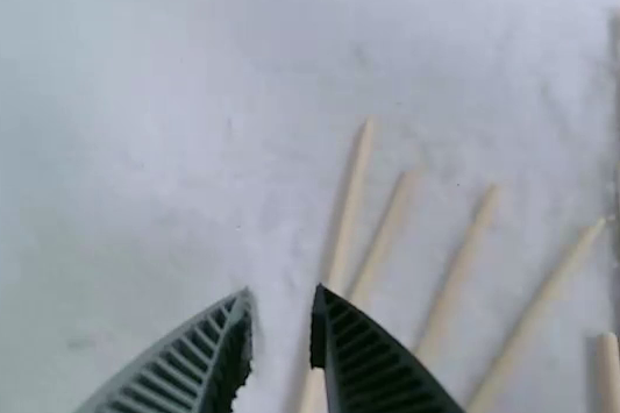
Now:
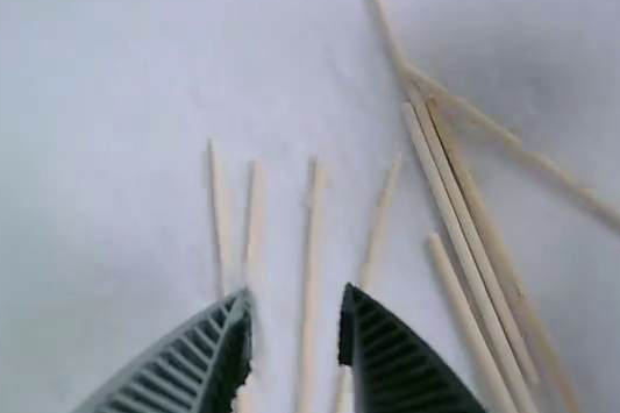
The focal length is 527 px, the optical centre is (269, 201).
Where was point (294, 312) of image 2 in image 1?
hidden
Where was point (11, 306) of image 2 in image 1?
[32, 231]
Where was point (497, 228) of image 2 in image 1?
out of view
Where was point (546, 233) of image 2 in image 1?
out of view
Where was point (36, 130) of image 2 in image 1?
[142, 36]
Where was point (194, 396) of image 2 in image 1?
on the gripper
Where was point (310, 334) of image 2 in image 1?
hidden
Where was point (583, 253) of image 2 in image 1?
out of view
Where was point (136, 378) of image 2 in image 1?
on the gripper
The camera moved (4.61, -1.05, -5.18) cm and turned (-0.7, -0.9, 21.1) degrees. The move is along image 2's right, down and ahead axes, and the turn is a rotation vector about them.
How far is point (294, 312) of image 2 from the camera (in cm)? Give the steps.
Match in image 1: hidden, so can't triangulate
Depth by eye: about 22.8 cm
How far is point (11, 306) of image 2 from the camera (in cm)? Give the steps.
Match in image 1: (32, 231)
Lens distortion: small
Without the rotation = (32, 231) rotated by (0.7, 0.9, -21.1) degrees = (67, 306)
Parallax in x = 67 - 11 = 56 px
Pixels from centre = 67 - 269 = -202 px
Depth = (focal length * move right - pixels from centre * move ahead) / parallax = (527 * 4.61 - (-202) * (-5.18)) / 56 = (2429.47 - 1046.36) / 56 = 1383.11 / 56 = 24.7 cm
